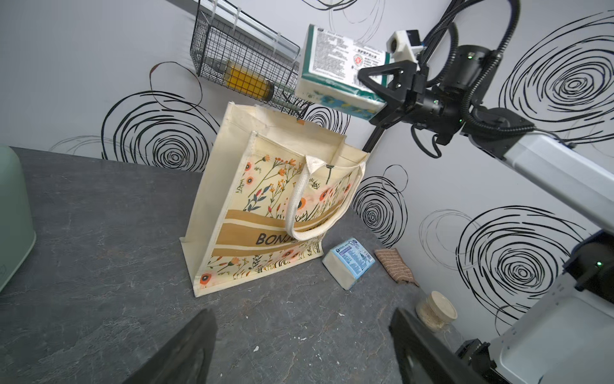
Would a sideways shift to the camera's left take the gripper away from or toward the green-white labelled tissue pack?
away from
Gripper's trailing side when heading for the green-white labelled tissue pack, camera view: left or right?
left
